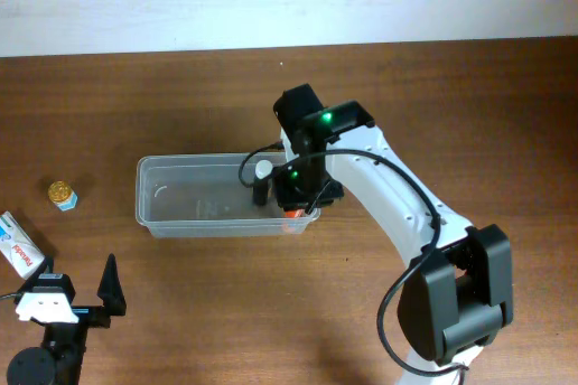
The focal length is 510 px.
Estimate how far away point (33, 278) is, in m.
0.735
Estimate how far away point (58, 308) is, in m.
0.699
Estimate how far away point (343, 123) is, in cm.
59.7
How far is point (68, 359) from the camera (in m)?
0.674
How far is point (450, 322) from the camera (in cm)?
47.9
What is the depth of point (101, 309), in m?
0.736
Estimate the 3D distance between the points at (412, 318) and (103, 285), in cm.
40.5
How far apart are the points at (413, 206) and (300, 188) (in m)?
0.250
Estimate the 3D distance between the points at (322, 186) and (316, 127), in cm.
14.6
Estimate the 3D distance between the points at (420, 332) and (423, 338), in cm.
0.6
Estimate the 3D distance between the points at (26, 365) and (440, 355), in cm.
45.4
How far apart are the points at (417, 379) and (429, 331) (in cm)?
15.6
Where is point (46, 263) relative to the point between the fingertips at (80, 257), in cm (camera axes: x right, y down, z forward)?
-4.9, 0.8, -0.4
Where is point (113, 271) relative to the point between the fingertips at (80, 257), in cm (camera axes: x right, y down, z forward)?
5.3, 1.8, -1.4
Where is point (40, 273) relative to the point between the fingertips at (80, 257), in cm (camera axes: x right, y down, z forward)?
-5.2, 2.1, -1.9
